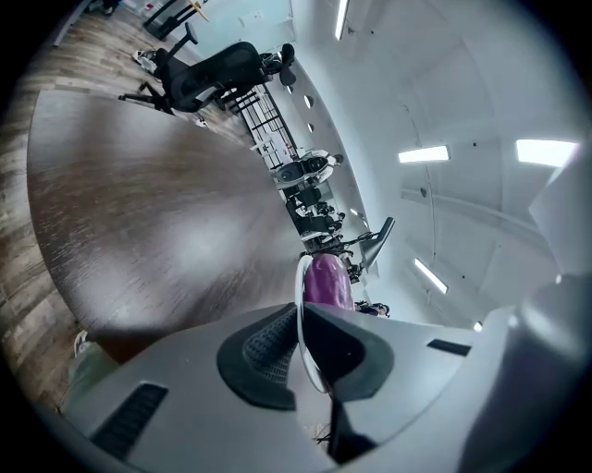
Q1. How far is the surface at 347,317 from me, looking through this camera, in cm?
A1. The camera sees the surface at 347,317 at a depth of 7.7 centimetres.

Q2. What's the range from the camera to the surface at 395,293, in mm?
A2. Relative to the camera, the surface at 395,293 sits at a depth of 3870 millimetres.

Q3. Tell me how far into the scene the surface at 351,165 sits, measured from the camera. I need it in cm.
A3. Relative to the camera, the surface at 351,165 sits at a depth of 350.4 centimetres.

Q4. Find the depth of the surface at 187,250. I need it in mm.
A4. The depth of the surface at 187,250 is 149 millimetres.

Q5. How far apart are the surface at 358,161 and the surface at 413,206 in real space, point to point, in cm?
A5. A string stretched from the surface at 358,161 to the surface at 413,206 would measure 198.7 centimetres.

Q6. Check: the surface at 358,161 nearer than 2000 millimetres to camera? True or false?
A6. false

